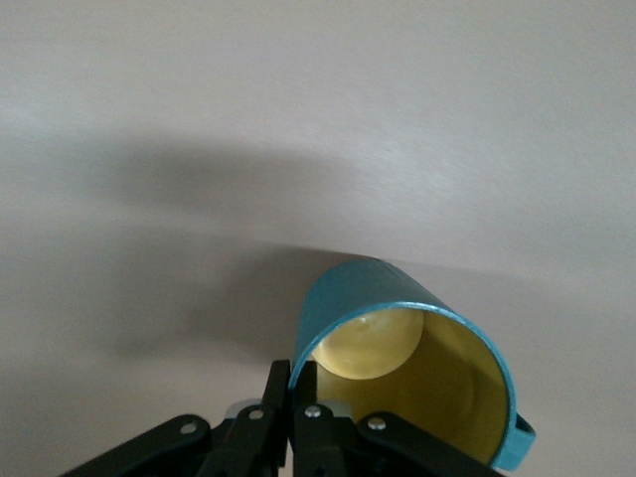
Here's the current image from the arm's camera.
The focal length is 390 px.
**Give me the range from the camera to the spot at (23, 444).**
From the lens, the spot at (23, 444) is about 0.252 m away.

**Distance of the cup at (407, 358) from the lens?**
Seen from the camera, the cup at (407, 358) lies at a depth of 0.229 m.

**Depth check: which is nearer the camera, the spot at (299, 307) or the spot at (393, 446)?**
Out of the spot at (299, 307) and the spot at (393, 446), closest to the camera is the spot at (393, 446).

